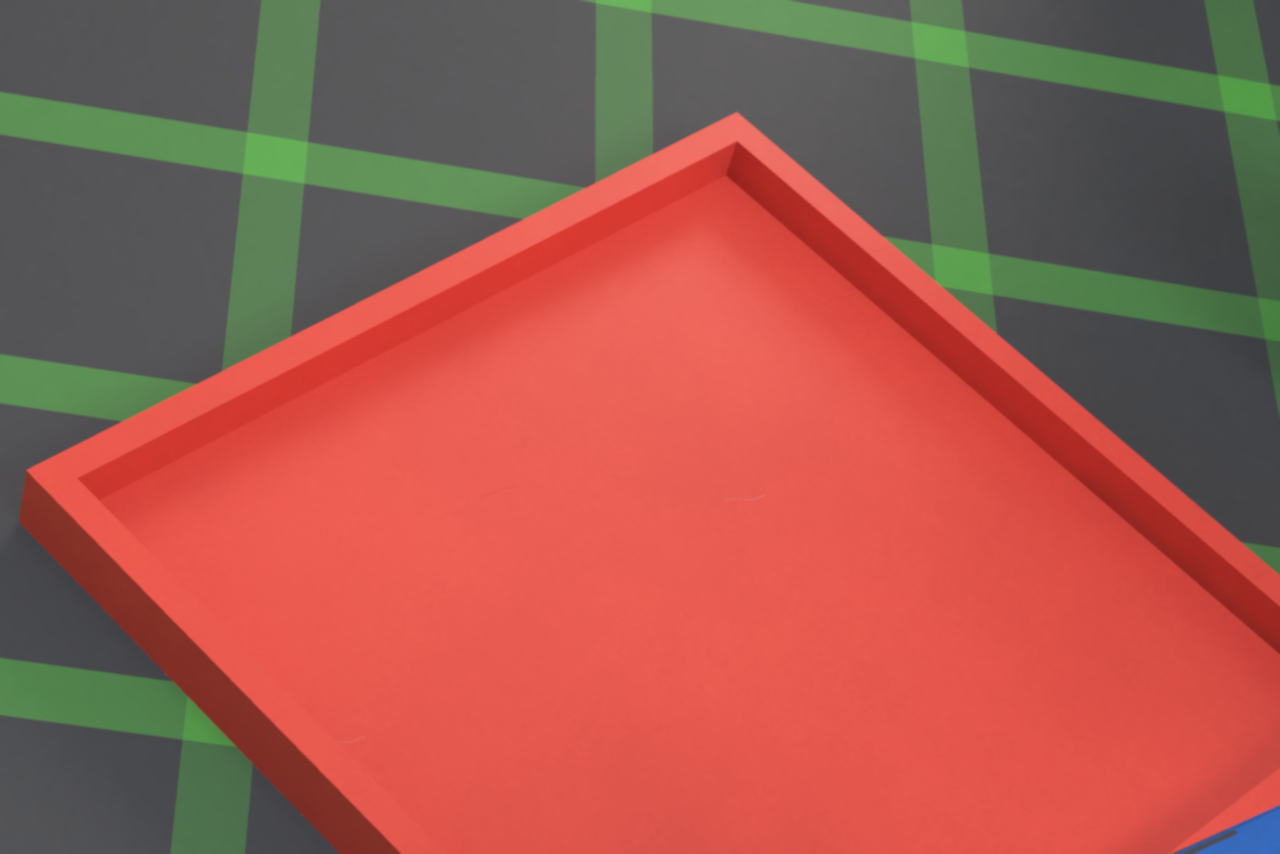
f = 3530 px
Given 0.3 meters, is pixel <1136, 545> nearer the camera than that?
No
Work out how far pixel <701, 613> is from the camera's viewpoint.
The depth is 0.477 meters.
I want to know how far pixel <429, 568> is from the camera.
Roughly 0.472 meters from the viewpoint.
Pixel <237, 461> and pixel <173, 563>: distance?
I'd say 0.021 meters.
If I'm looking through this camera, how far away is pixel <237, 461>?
It's 0.477 meters away.
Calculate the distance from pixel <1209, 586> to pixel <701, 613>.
approx 0.076 meters
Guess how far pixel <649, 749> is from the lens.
Around 0.459 meters.
